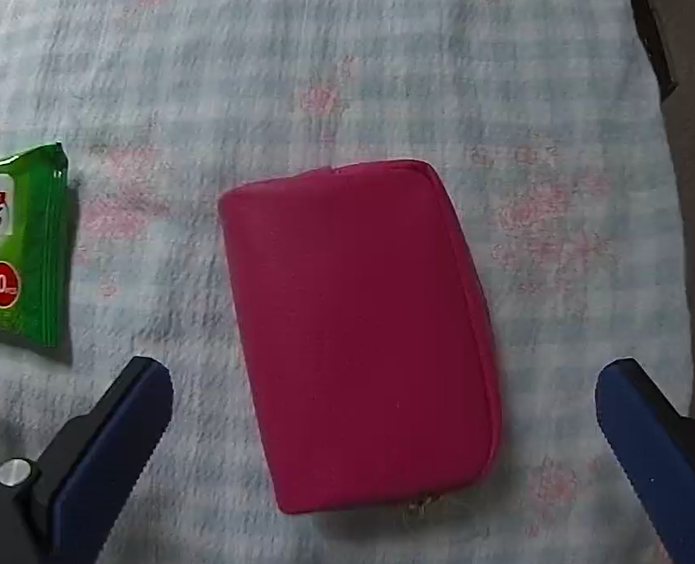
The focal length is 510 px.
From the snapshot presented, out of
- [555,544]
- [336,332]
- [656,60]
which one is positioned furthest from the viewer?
[656,60]

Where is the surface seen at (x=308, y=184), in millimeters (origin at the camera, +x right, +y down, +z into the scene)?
(-11, -27, 140)

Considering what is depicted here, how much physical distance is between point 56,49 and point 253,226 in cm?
14.8

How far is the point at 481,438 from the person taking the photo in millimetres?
131

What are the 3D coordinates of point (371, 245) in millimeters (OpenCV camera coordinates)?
(7, -10, 138)

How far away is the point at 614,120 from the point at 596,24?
45 millimetres

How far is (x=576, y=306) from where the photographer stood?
0.16 metres

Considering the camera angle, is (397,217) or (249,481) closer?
(397,217)

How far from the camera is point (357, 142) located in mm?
176

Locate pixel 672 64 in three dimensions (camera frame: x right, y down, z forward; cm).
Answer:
(29.3, -19.0, 35.4)

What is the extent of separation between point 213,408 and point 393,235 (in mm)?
89

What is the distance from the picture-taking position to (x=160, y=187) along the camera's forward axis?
17.7cm

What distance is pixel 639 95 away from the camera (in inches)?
6.35

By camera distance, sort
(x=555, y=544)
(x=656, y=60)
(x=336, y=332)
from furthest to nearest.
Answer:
(x=656, y=60), (x=555, y=544), (x=336, y=332)

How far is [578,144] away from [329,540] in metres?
0.17

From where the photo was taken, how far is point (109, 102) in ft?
0.60

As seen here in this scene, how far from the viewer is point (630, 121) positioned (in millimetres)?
161

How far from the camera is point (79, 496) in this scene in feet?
0.24

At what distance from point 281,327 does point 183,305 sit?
54 millimetres

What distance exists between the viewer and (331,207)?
0.14 m

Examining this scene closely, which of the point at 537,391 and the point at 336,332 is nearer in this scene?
the point at 336,332

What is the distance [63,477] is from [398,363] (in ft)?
0.29
